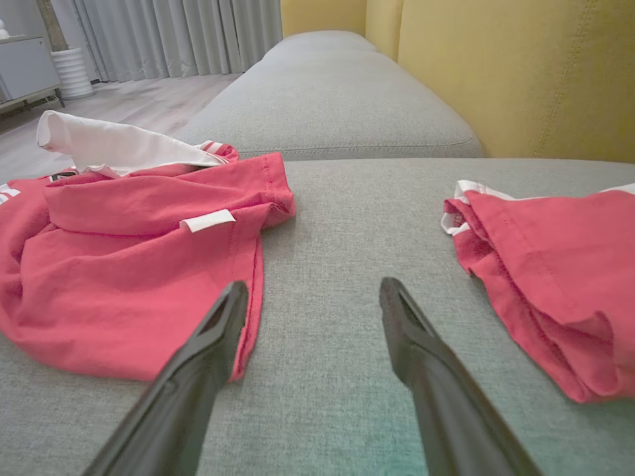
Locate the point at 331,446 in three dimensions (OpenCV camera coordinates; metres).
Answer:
(0.005, 0.079, 0.117)

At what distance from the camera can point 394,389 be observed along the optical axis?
13.5 centimetres

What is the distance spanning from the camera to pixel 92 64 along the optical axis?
10.835 ft

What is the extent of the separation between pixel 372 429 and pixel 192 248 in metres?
0.138

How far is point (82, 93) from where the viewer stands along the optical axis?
108.77 inches

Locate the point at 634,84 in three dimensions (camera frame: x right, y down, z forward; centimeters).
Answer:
(39.7, -19.3, 41.4)

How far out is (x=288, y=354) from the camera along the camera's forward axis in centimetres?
14.9

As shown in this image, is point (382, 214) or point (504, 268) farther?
point (382, 214)

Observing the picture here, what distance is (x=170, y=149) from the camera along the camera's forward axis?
323 mm

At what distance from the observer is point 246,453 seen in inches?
4.57

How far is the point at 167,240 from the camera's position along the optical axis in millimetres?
188

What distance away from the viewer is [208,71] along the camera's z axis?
3.376 m

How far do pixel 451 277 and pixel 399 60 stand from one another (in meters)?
1.405

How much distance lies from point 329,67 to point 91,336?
0.967 meters

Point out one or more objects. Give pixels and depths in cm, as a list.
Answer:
- red cloth (600, 278): 14.8 cm
- yellow backrest (546, 73): 45.4 cm

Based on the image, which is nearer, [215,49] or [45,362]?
[45,362]

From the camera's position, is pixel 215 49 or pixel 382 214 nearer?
pixel 382 214

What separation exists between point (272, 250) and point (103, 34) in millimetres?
4118
